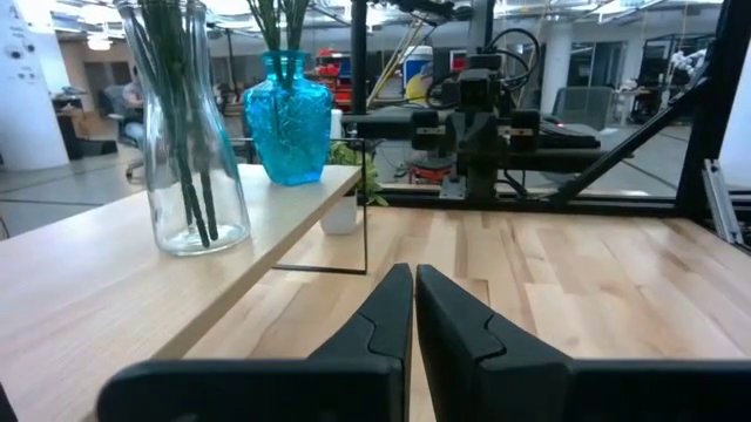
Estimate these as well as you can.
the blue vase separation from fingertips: 30.9 cm
